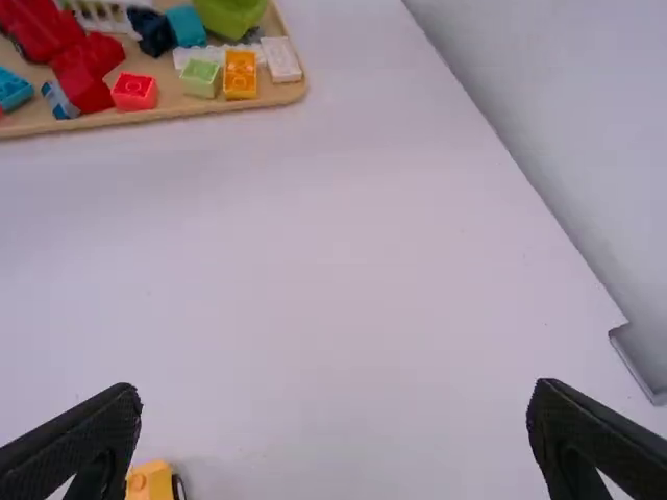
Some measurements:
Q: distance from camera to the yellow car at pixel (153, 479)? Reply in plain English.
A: Somewhere near 23.1 centimeters.
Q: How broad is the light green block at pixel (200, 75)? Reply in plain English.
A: That'd be about 3.8 centimeters.
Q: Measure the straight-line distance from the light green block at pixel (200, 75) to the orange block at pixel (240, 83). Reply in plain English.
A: Roughly 3.9 centimeters.
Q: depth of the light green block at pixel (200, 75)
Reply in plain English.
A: 40.4 centimeters from the camera.
